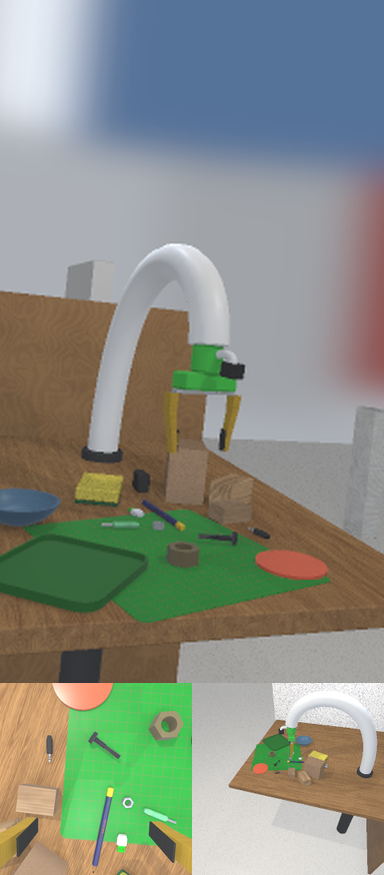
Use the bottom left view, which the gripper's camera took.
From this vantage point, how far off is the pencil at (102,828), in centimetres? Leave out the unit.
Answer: 23.4
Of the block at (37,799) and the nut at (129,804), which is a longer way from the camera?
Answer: nut
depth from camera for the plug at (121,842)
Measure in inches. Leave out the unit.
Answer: 9.4
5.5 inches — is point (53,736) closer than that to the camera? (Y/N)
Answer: N
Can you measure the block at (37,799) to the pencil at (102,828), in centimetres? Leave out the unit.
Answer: 11.4
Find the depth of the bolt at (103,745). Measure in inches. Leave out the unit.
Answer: 8.8
